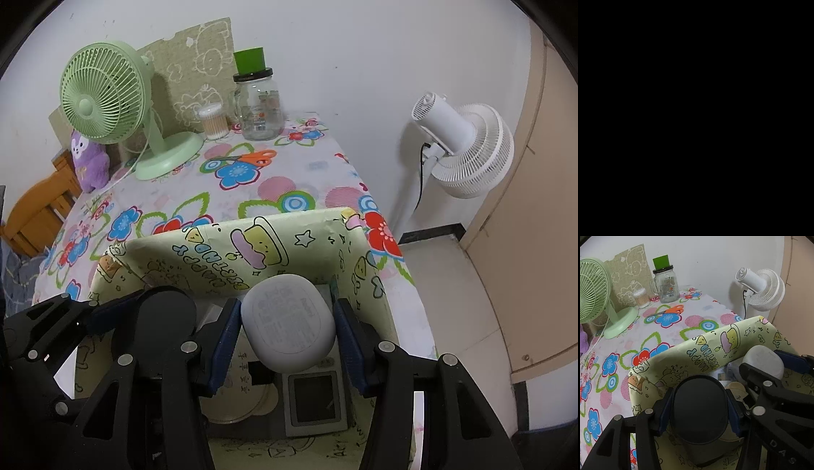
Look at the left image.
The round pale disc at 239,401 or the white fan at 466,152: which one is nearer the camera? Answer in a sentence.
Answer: That's the round pale disc.
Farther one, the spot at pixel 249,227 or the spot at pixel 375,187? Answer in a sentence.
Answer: The farther one is the spot at pixel 375,187.
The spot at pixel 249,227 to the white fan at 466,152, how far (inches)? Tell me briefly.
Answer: Close to 21.4 inches.
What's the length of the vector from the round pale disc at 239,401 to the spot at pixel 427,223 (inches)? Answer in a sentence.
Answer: I'd say 45.4 inches.
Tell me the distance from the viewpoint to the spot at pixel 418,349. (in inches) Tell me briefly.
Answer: Around 6.3 inches.
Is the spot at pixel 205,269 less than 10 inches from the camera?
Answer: Yes
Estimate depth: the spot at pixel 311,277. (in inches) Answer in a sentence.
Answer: It's about 6.9 inches away.
